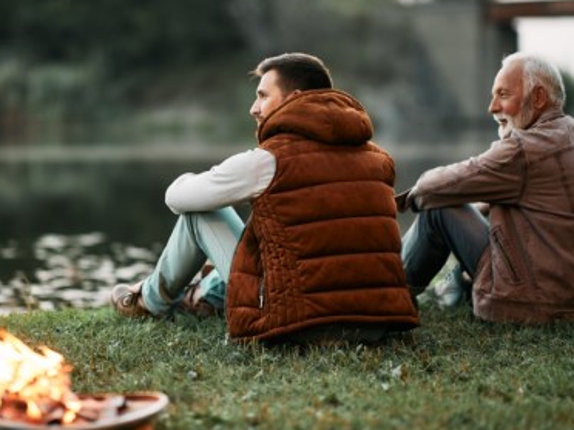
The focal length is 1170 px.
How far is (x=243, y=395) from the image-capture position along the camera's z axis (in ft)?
14.2

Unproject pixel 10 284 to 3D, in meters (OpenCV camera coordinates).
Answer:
(-2.24, 0.56, 9.37)

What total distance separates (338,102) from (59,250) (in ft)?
23.5

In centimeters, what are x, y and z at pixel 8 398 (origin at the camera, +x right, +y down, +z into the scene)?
(-86, 57, 358)

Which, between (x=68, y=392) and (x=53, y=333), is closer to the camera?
(x=68, y=392)

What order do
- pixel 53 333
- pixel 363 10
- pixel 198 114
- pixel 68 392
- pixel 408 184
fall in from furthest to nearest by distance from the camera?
pixel 363 10
pixel 198 114
pixel 408 184
pixel 53 333
pixel 68 392

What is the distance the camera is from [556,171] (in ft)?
17.5

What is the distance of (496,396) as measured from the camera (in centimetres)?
434

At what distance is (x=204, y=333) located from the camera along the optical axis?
546 cm

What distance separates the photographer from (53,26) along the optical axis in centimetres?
5270

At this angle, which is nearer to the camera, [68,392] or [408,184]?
[68,392]

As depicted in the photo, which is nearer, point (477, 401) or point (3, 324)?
point (477, 401)

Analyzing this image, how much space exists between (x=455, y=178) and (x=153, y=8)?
167 feet

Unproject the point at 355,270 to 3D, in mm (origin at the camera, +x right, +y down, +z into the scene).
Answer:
(280, 227, 4819)

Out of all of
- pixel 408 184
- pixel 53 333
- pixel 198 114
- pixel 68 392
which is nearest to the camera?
pixel 68 392

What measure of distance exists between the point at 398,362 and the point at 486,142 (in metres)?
27.2

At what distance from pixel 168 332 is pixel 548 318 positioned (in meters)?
1.78

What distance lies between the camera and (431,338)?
545 cm

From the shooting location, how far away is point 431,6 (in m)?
45.3

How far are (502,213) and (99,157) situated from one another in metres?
22.6

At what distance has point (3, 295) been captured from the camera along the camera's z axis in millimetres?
8782

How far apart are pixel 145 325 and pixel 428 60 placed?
41.2 meters

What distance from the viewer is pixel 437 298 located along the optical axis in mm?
6451
